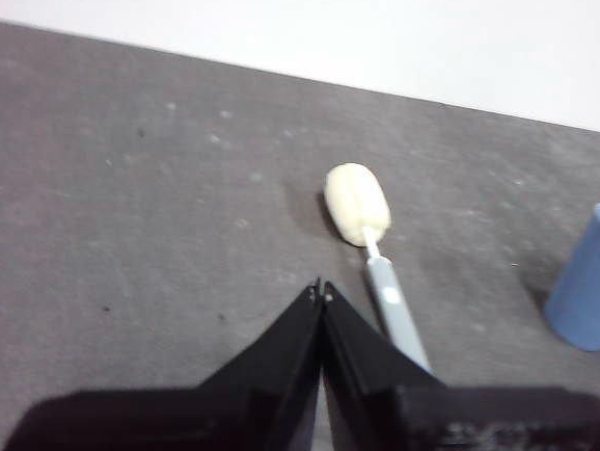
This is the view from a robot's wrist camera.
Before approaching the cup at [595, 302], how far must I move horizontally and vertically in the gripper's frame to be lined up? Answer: Move the gripper 21.6 centimeters to the right and 13.3 centimeters down.
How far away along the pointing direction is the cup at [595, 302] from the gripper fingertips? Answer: 20.7 centimeters ahead.
